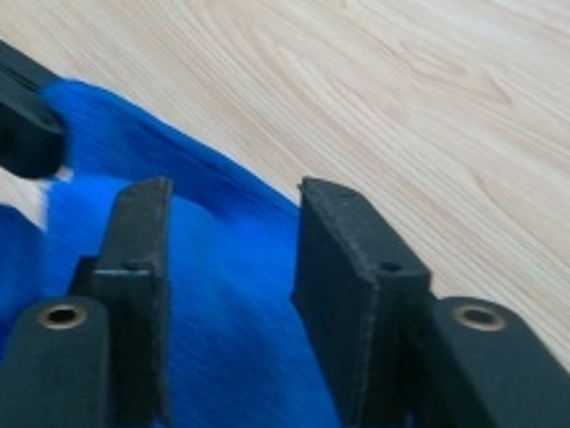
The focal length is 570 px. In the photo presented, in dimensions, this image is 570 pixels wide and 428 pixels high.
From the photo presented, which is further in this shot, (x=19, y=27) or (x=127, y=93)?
(x=19, y=27)

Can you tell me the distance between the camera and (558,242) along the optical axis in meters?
0.234

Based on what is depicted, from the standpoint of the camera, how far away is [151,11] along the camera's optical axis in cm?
30.2

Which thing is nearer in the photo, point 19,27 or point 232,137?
point 232,137

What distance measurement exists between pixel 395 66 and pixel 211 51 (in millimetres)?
90

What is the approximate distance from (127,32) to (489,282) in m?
0.208

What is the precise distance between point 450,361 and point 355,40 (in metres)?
0.256

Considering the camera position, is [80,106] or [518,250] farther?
[518,250]

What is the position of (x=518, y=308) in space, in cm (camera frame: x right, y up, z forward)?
(7.9, -3.2, 21.5)

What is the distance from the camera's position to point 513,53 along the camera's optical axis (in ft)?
0.984

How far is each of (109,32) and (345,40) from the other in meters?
0.123

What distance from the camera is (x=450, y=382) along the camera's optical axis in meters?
0.065

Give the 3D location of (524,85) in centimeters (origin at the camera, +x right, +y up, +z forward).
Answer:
(10.9, 6.1, 28.6)

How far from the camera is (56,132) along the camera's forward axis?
5.36 inches

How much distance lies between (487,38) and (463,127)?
69 mm

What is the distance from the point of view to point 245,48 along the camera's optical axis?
0.945 feet

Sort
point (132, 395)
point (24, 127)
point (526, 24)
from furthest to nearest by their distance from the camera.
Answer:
point (526, 24)
point (24, 127)
point (132, 395)

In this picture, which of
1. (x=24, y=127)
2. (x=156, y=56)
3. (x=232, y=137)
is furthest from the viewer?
(x=156, y=56)

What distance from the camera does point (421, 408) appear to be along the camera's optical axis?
0.245 ft

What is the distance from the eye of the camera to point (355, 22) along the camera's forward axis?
308 millimetres

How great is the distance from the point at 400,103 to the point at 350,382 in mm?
209

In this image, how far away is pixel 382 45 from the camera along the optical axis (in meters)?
0.297

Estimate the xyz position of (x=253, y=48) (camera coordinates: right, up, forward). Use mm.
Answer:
(-17, 84, 288)
